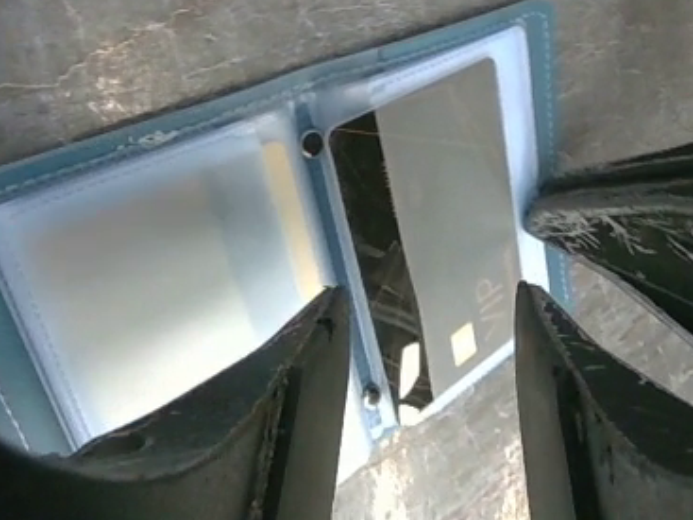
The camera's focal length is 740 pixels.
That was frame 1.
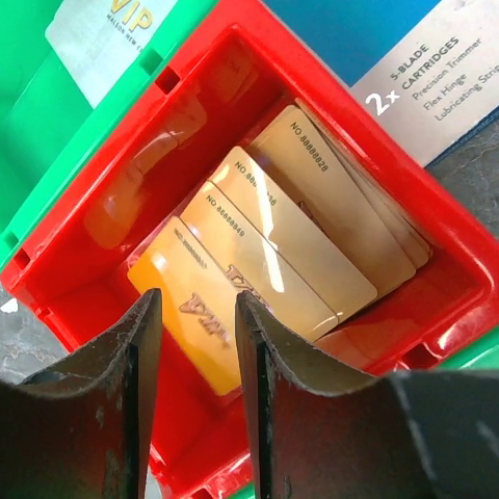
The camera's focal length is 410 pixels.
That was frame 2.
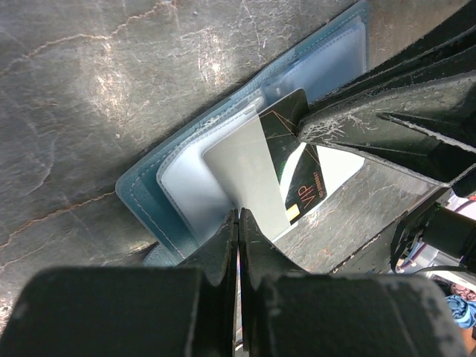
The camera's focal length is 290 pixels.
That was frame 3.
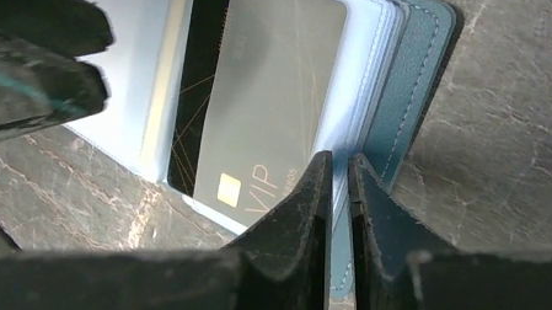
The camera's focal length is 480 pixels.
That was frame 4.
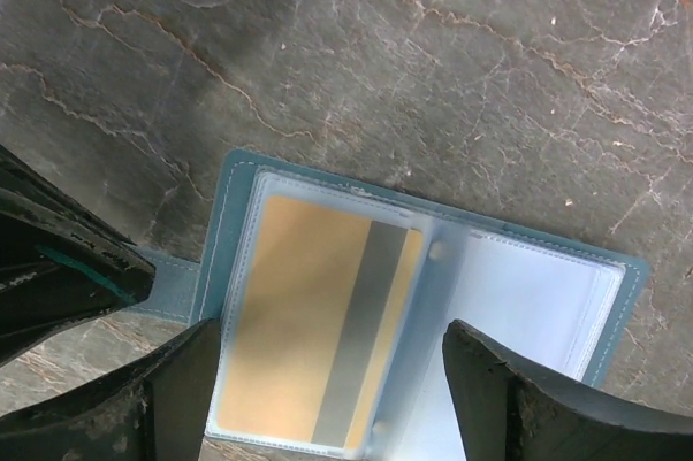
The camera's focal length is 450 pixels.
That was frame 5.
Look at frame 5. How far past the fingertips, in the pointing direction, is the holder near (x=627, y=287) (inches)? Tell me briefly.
1.1 in more.
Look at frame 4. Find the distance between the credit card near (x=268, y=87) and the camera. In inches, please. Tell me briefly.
The credit card near (x=268, y=87) sits about 6.2 in away.
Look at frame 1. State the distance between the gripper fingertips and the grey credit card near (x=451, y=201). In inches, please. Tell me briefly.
Estimated at 2.0 in.
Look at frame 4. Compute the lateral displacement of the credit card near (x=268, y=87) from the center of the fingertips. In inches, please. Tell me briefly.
Estimate: 0.9 in to the left.
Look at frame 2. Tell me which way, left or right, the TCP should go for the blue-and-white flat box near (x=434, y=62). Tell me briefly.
I'd say right.
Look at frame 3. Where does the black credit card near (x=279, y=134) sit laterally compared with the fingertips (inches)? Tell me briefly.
0.8 in to the right, roughly.
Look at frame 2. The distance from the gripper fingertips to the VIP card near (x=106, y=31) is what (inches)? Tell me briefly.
5.6 in in a straight line.
